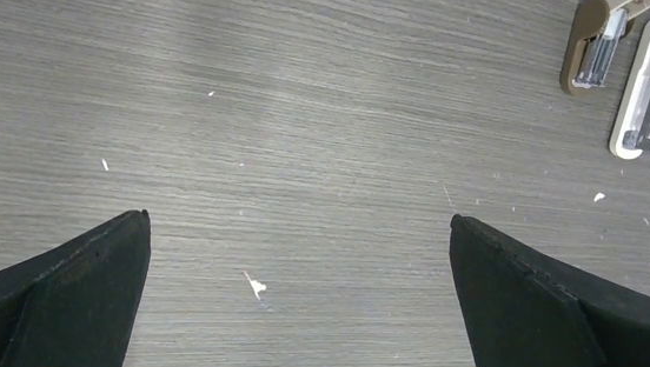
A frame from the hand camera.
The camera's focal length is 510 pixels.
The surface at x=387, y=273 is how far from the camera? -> 36.2 cm
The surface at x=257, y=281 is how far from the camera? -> 32.8 cm
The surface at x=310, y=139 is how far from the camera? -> 31.0 cm
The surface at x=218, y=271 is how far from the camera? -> 31.6 cm
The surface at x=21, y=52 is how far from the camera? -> 24.3 cm
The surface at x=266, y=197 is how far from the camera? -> 31.2 cm
